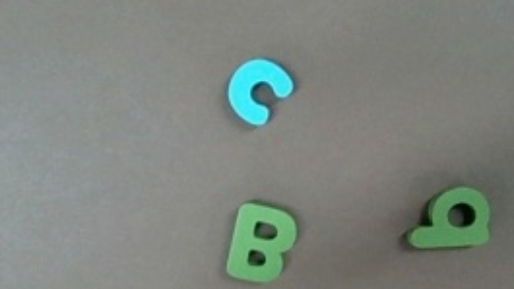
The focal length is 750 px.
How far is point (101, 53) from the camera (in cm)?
29.8
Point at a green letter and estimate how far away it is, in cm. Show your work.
Pixel: (266, 231)
Edge pixels: (254, 282), (271, 207)
Span in pixels = sqrt((271 - 254)^2 + (282 - 207)^2) = 77 px
True span ≈ 3.2 cm
Distance = focal length * true span / span in pixels = 750 * 3.2 / 77 = 31.2 cm
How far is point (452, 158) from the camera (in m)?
0.311
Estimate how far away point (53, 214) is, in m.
0.308
